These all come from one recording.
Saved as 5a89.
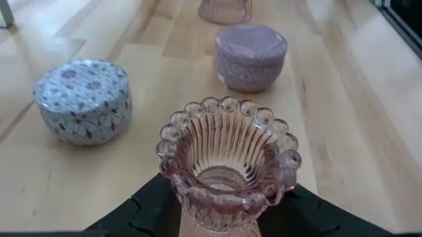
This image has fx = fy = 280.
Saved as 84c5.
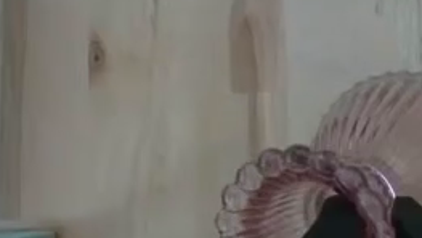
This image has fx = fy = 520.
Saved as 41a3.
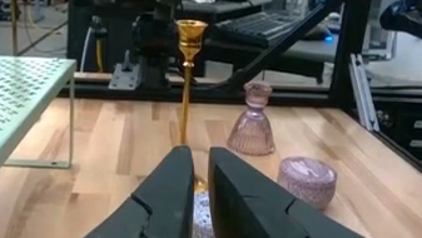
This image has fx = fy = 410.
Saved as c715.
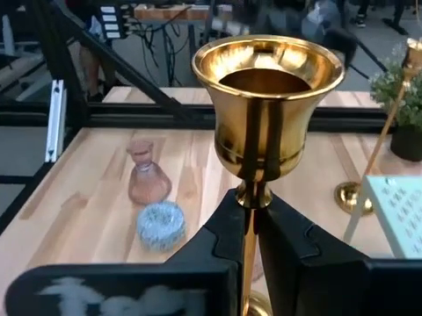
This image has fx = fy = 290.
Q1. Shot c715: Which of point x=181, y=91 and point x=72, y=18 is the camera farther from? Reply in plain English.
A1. Point x=181, y=91, it's more distant.

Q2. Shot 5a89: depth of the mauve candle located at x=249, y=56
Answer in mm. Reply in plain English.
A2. Roughly 239 millimeters.

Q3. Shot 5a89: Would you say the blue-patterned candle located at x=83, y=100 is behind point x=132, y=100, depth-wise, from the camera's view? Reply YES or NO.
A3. NO.

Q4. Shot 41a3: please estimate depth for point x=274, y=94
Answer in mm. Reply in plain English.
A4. Roughly 716 millimeters.

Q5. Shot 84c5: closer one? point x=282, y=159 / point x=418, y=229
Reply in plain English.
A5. Point x=418, y=229 sits closer.

